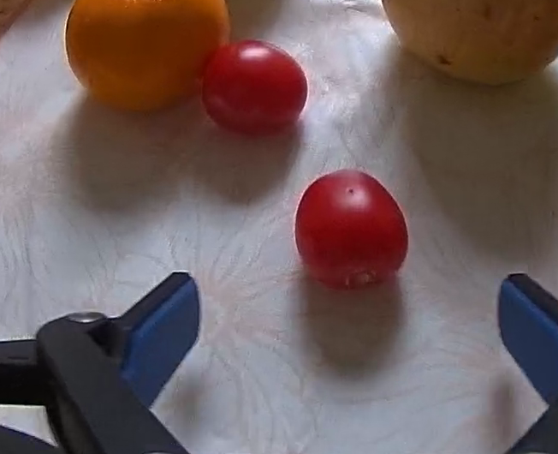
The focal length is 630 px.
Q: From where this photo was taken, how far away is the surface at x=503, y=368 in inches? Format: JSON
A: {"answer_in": 6.4}
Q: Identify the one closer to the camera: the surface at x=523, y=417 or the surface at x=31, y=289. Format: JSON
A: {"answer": "surface at x=523, y=417"}
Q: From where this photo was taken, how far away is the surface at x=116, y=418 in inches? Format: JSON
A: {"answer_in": 2.9}
